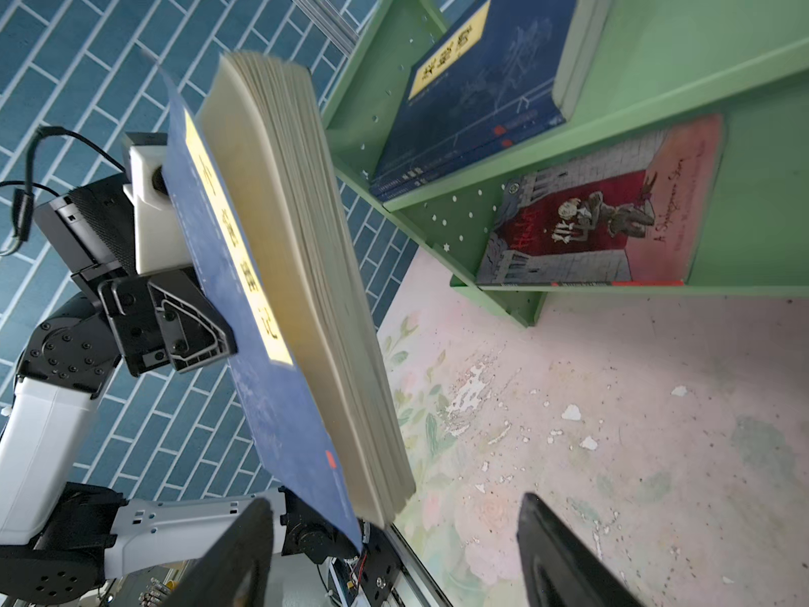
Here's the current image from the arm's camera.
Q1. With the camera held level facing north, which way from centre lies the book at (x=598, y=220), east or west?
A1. east

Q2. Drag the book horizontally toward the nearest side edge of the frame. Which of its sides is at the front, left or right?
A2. right

